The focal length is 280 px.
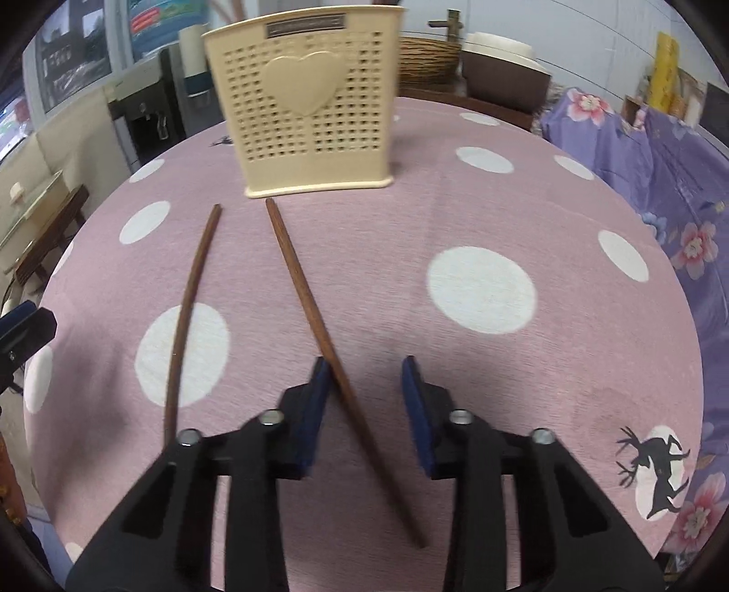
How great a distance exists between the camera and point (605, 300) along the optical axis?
0.152 metres

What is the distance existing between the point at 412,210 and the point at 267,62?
0.518 ft

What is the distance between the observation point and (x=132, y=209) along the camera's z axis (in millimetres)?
240

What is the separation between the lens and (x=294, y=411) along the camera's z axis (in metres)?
0.082

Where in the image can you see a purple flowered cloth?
(660, 150)

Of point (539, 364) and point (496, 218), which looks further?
point (496, 218)

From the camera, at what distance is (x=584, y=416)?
0.347 ft

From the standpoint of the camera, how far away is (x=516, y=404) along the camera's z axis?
11.6 centimetres

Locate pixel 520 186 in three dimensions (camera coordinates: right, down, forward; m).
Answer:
(0.161, -0.112, 0.243)

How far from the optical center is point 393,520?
0.282ft

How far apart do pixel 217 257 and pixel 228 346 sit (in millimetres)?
76

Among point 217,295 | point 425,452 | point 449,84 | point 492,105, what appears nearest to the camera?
point 425,452

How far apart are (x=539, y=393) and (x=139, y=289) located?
0.892ft

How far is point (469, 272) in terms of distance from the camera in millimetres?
168

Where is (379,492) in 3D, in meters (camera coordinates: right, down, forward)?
(0.006, 0.082, 0.094)

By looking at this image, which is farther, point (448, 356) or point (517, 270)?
point (517, 270)

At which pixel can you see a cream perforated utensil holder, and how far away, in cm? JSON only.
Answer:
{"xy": [310, 119], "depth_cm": 17.4}

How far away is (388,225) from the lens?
0.642 feet

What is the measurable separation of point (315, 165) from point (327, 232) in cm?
6.6
